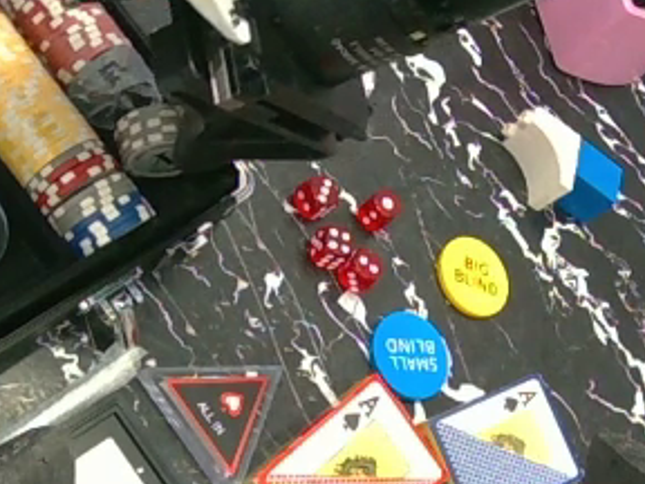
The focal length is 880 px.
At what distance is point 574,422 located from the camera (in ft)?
1.730

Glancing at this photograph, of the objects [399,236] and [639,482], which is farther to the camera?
[399,236]

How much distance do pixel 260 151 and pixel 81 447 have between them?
144mm

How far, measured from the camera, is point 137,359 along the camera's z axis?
1.262ft

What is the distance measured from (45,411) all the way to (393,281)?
21.4 cm

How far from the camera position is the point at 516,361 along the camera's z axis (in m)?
0.522

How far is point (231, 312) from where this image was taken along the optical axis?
437 mm

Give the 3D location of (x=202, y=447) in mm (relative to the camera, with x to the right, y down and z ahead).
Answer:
(-54, 92, 389)

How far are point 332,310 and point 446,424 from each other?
0.280 ft

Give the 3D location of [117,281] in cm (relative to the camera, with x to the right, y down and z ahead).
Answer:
(-8.6, 1.7, 37.2)

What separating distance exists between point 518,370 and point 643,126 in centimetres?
27.5

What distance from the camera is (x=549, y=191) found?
57.3cm

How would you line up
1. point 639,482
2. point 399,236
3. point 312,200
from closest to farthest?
point 639,482
point 312,200
point 399,236

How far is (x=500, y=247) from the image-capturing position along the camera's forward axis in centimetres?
55.4

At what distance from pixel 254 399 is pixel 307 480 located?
0.046 m

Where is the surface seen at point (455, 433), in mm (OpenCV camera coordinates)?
(70, 100, 450)

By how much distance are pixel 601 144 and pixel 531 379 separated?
236 mm

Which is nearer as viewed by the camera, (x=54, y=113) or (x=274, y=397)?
(x=54, y=113)

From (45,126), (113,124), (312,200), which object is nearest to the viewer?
(45,126)

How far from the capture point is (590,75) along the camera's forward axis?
2.206 ft

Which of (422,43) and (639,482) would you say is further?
(422,43)

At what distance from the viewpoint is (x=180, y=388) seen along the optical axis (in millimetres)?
395

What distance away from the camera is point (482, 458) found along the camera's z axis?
0.452 metres
